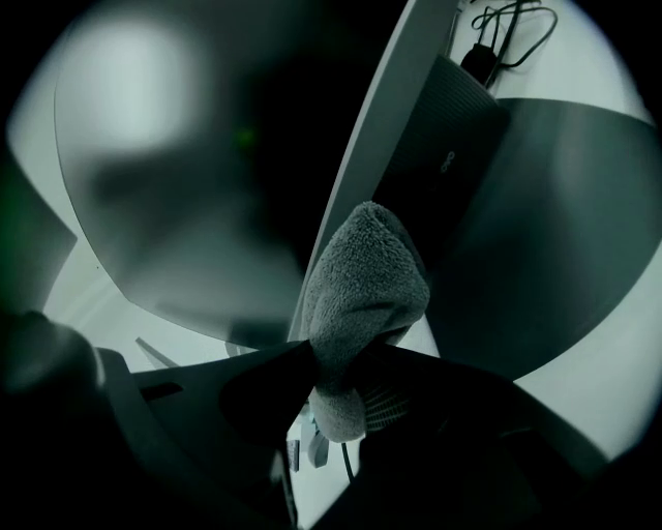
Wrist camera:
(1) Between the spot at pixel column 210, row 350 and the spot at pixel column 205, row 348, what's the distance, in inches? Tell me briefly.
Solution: Around 2.2 inches.
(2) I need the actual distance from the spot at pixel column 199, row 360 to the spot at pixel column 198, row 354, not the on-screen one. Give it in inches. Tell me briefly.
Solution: About 2.5 inches.
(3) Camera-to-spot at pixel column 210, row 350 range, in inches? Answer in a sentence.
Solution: It's about 44.5 inches away.
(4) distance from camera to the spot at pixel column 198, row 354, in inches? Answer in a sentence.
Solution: I'd say 40.9 inches.
